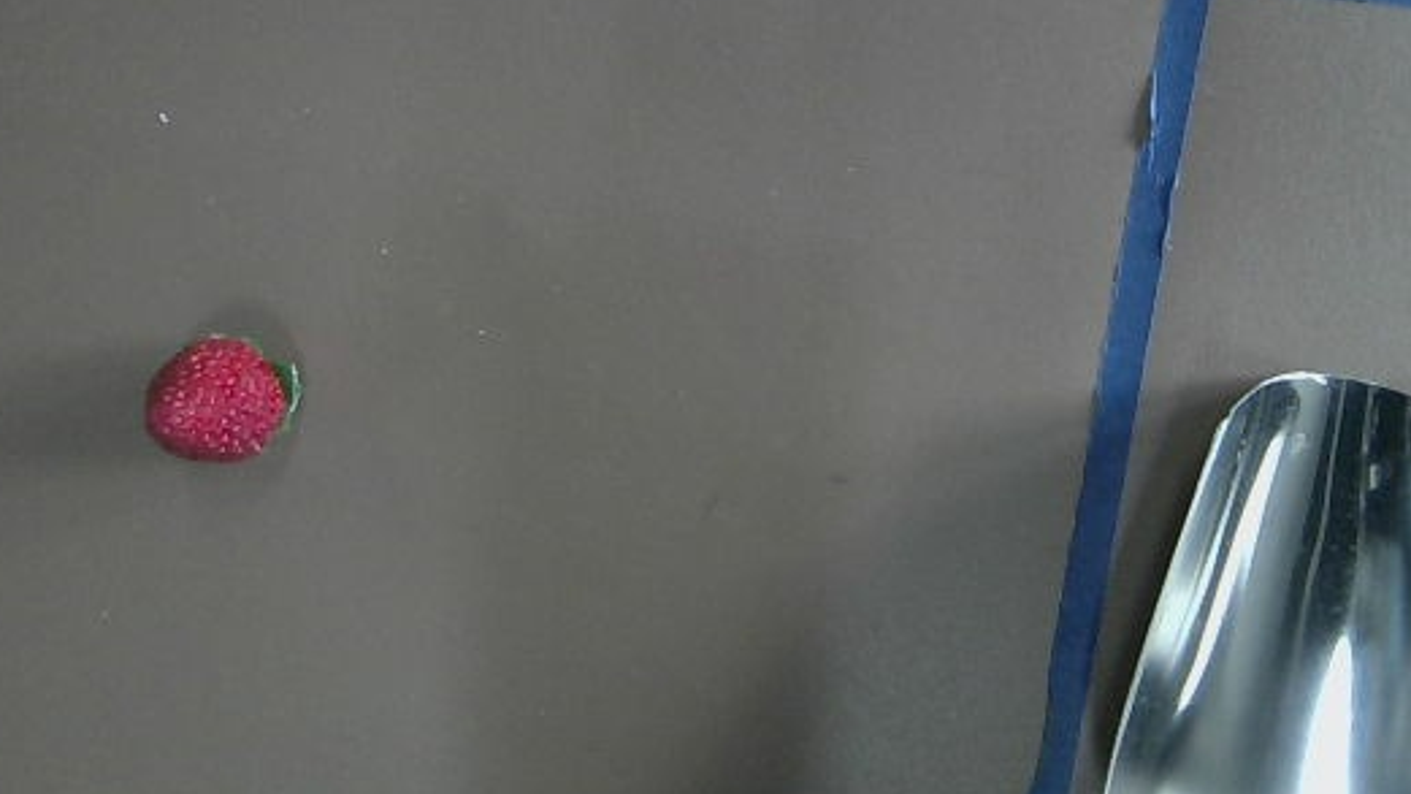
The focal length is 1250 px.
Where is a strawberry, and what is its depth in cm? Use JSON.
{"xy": [218, 399], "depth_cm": 30.1}
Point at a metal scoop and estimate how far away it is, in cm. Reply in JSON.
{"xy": [1352, 646], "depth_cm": 27.8}
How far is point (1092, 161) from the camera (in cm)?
30.0
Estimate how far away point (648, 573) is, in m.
0.314
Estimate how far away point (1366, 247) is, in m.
0.293
